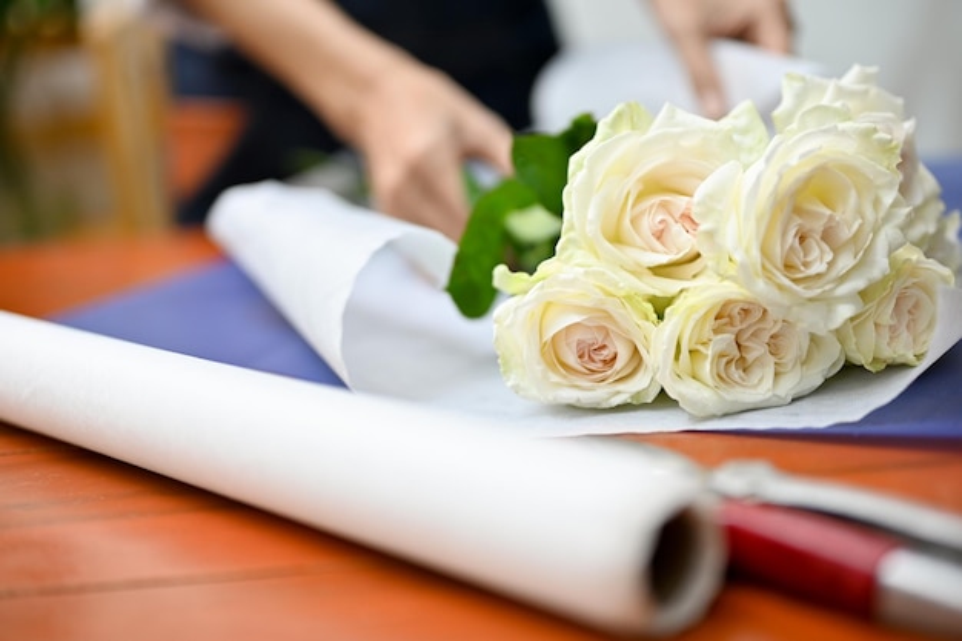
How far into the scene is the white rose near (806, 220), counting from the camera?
Looks like 60.7 cm.

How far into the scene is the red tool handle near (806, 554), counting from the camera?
Looks like 53.9 cm.

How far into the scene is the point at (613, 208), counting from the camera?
Looks like 62.9 cm.

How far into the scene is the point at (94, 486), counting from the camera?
Looks like 64.8 cm.

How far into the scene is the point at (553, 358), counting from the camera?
Looks like 64.3 cm.

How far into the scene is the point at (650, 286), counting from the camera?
Looks like 62.9 cm.

